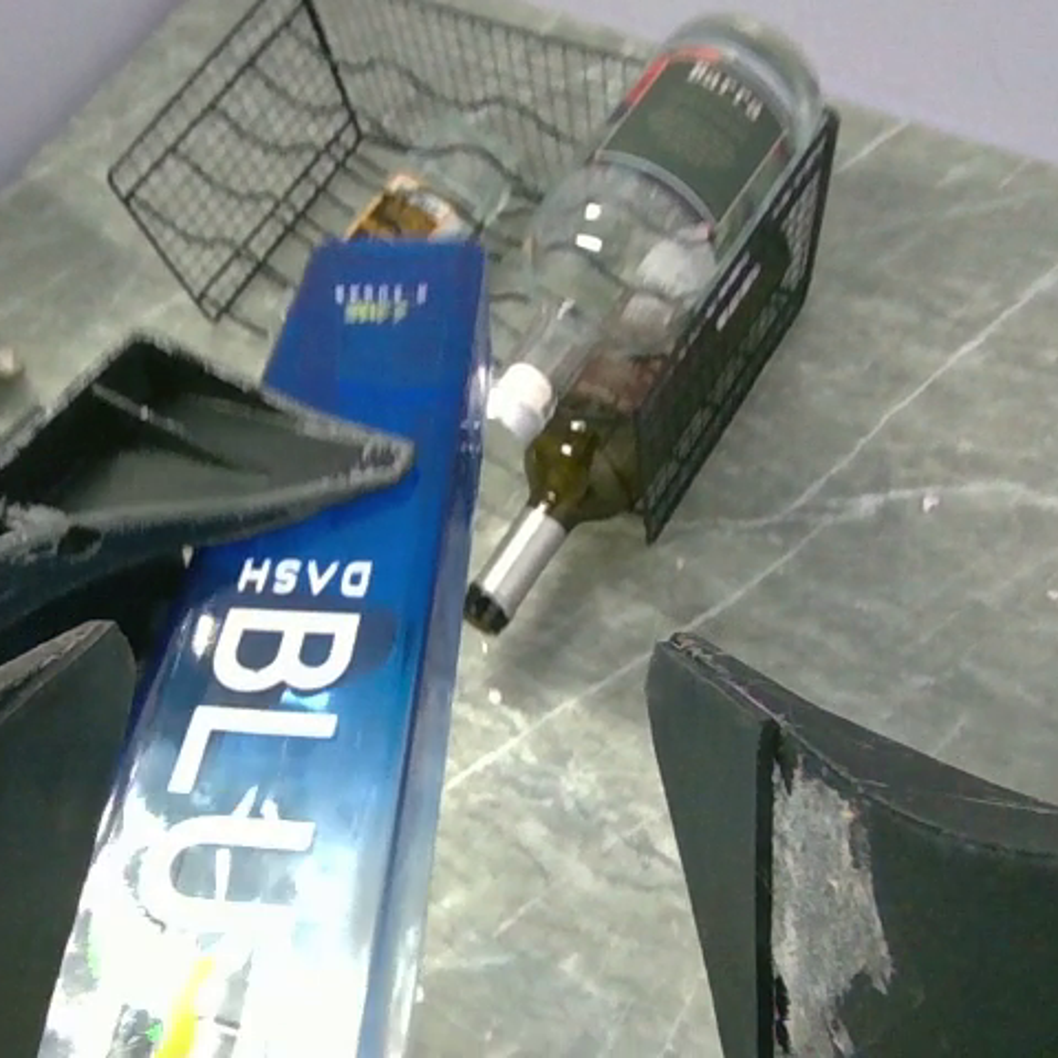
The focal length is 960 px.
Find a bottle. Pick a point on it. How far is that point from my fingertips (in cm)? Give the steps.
Where the fingertips would meet: pixel (390, 645), depth ≈ 14.9 cm
Bottle: pixel (640, 225), depth ≈ 42.6 cm
Forward = object depth - fingertip depth = 42.6 - 14.9 = 27.7 cm
Right of the fingertips ≈ 10.1 cm
Down from the fingertips ≈ -15.2 cm
Straight-line distance = √(forward² + right² + down²) = √(27.7² + 10.1² + (-15.2)²) = 33.2 cm
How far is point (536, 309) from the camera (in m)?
0.457
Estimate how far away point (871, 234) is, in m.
0.614
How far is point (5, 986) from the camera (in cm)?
10.7
